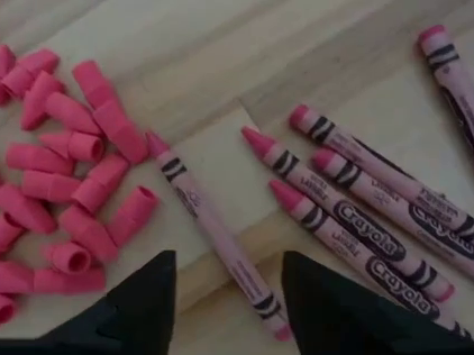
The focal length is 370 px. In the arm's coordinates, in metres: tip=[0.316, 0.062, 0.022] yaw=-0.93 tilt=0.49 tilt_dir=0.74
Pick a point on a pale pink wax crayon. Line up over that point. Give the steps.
Pale pink wax crayon: at (467, 257)
Spot straight below the gripper: (230, 266)
Gap right in the image ≈ 0.083 m
Gap up in the image ≈ 0.002 m
Image right, in the arm's axes = (cos(yaw), sin(yaw)) = (cos(-0.93), sin(-0.93)) = (0.598, -0.802)
Image up, in the arm's axes = (-sin(yaw), cos(yaw)) = (0.802, 0.598)
Move = gap right * image right + gap up * image up = 0.083 * (0.598, -0.802) + 0.002 * (0.802, 0.598) = (0.051, -0.065) m
Goal = tip + move = (0.316, 0.062) + (0.051, -0.065) = (0.367, -0.003) m
Length of the move = sqrt(0.051^2 + (-0.065)^2) = 0.083 m
Already lined up (within 0.02 m)? 0.083 >= 0.02, so no
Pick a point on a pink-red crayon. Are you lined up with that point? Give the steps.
Pink-red crayon: at (265, 302)
Spot straight below the gripper: (230, 266)
Gap right in the image ≈ 0.013 m
Gap up in the image ≈ -0.013 m
Image right, in the arm's axes = (cos(yaw), sin(yaw)) = (cos(-0.93), sin(-0.93)) = (0.598, -0.802)
Image up, in the arm's axes = (-sin(yaw), cos(yaw)) = (0.802, 0.598)
Move = gap right * image right + gap up * image up = 0.013 * (0.598, -0.802) + (-0.013) * (0.802, 0.598) = (-0.003, -0.018) m
Goal = tip + move = (0.316, 0.062) + (-0.003, -0.018) = (0.313, 0.044) m
Length of the move = sqrt((-0.003)^2 + (-0.018)^2) = 0.018 m
Lined up (within 0.02 m)? 0.018 < 0.02, so yes
